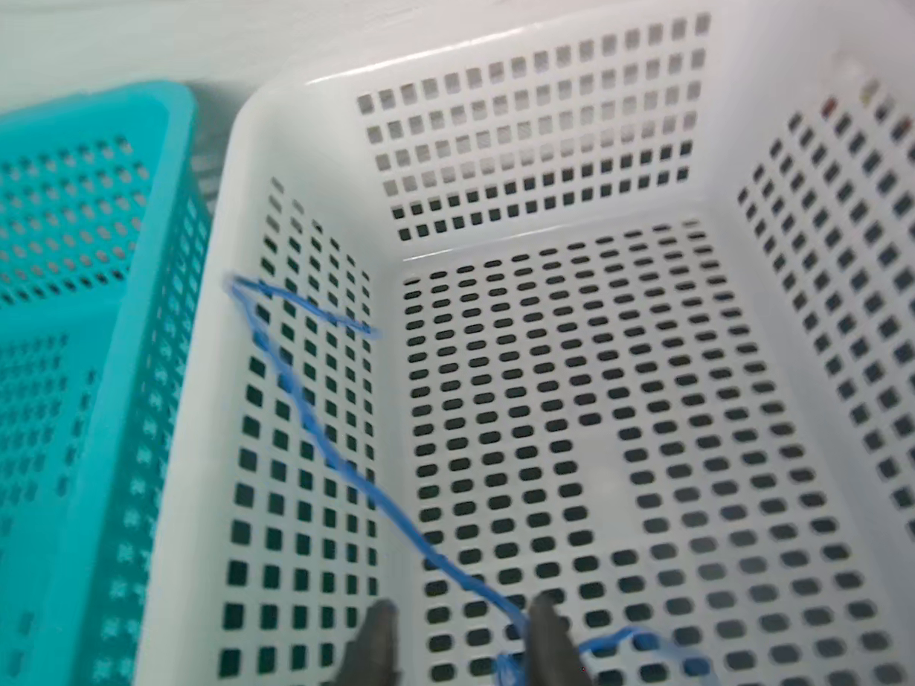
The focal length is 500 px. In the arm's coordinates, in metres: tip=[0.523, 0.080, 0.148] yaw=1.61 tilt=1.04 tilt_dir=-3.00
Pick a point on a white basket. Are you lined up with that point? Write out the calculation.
White basket: pixel (805, 10)
Going straight down, the gripper lands at: (505, 654)
Error right in the picture ≈ 0.143 m
Error up in the picture ≈ 0.213 m
Picture right, in the arm's axes = (cos(yaw), sin(yaw)) = (cos(1.61), sin(1.61)) = (-0.039, 0.999)
Picture up, in the arm's axes = (-sin(yaw), cos(yaw)) = (-0.999, -0.039)
Move = error right * picture right + error up * picture up = 0.143 * (-0.039, 0.999) + 0.213 * (-0.999, -0.039) = (-0.218, 0.135) m
New position = tip + move = (0.523, 0.080) + (-0.218, 0.135) = (0.305, 0.215) m
Distance to move = sqrt((-0.218)^2 + 0.135^2) = 0.256 m
Lined up (within 0.02 m)? 0.256 >= 0.02, so no
